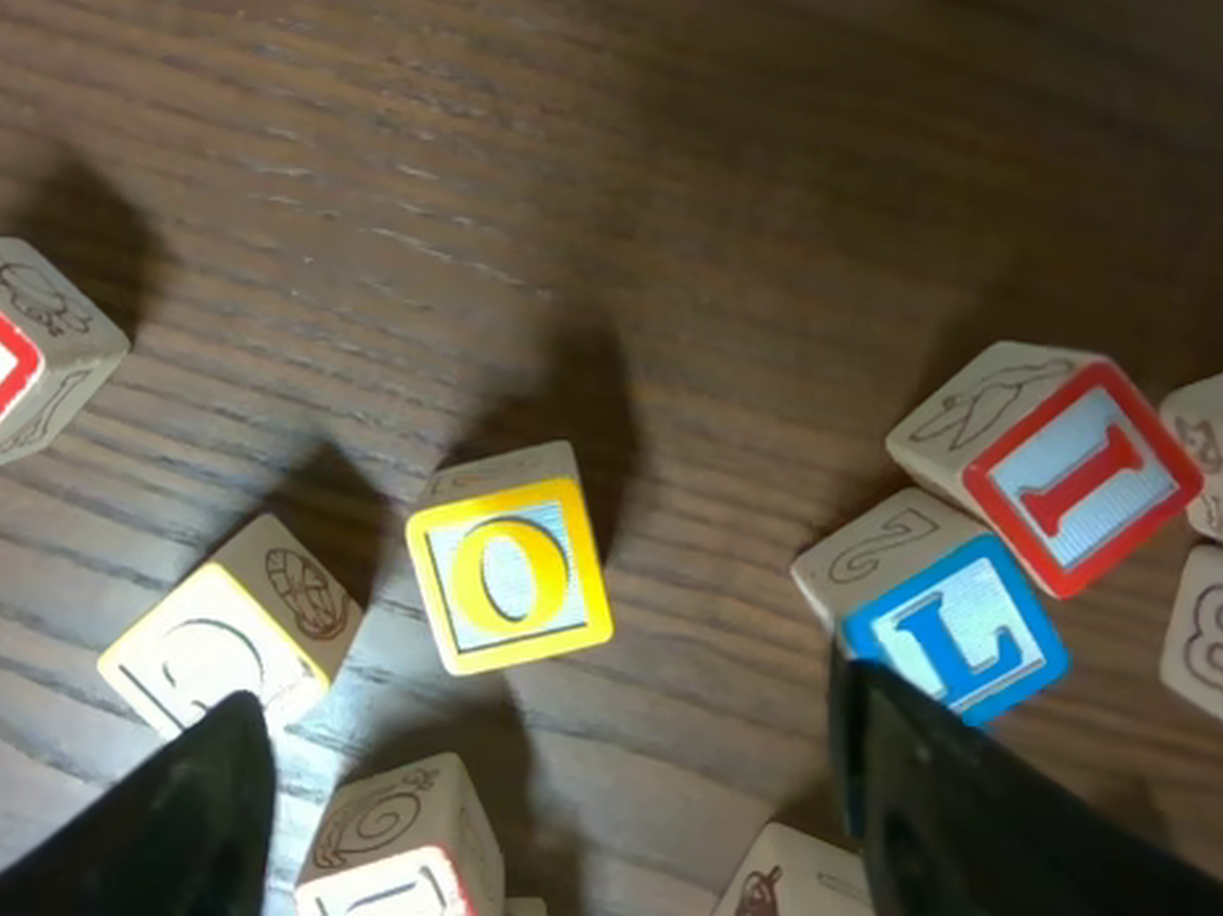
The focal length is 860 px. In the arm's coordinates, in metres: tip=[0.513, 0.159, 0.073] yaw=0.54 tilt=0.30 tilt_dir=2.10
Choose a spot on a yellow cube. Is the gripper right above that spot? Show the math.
Yellow cube: pixel (503, 551)
Going straight down, the gripper lands at: (533, 608)
Offset right in the picture ≈ -0.005 m
Offset up in the picture ≈ 0.010 m
Picture right, in the arm's axes = (cos(yaw), sin(yaw)) = (cos(0.54), sin(0.54)) = (0.858, 0.514)
Picture up, in the arm's axes = (-sin(yaw), cos(yaw)) = (-0.514, 0.858)
Move = offset right × picture right + offset up × picture up = -0.005 × (0.858, 0.514) + 0.010 × (-0.514, 0.858) = (-0.009, 0.006) m
New position = tip + move = (0.513, 0.159) + (-0.009, 0.006) = (0.504, 0.165) m
Distance to move = √((-0.009)² + 0.006²) = 0.011 m
Lined up (within 0.02 m)? 0.011 < 0.02, so yes
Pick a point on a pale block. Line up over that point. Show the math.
Pale block: pixel (913, 583)
Going straight down, the gripper lands at: (533, 608)
Offset right in the picture ≈ 0.064 m
Offset up in the picture ≈ 0.006 m
Picture right, in the arm's axes = (cos(yaw), sin(yaw)) = (cos(0.54), sin(0.54)) = (0.858, 0.514)
Picture up, in the arm's axes = (-sin(yaw), cos(yaw)) = (-0.514, 0.858)
Move = offset right × picture right + offset up × picture up = 0.064 × (0.858, 0.514) + 0.006 × (-0.514, 0.858) = (0.052, 0.038) m
New position = tip + move = (0.513, 0.159) + (0.052, 0.038) = (0.565, 0.197) m
Distance to move = √(0.052² + 0.038²) = 0.064 m
Lined up already (within 0.02 m)? 0.064 ≥ 0.02, so no
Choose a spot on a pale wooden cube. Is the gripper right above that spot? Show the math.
Pale wooden cube: pixel (253, 627)
Going straight down, the gripper lands at: (533, 608)
Offset right in the picture ≈ -0.046 m
Offset up in the picture ≈ -0.004 m
Picture right, in the arm's axes = (cos(yaw), sin(yaw)) = (cos(0.54), sin(0.54)) = (0.858, 0.514)
Picture up, in the arm's axes = (-sin(yaw), cos(yaw)) = (-0.514, 0.858)
Move = offset right × picture right + offset up × picture up = -0.046 × (0.858, 0.514) + (-0.004) × (-0.514, 0.858) = (-0.037, -0.027) m
New position = tip + move = (0.513, 0.159) + (-0.037, -0.027) = (0.476, 0.132) m
Distance to move = √((-0.037)² + (-0.027)²) = 0.046 m
Lined up (within 0.02 m)? 0.046 ≥ 0.02, so no
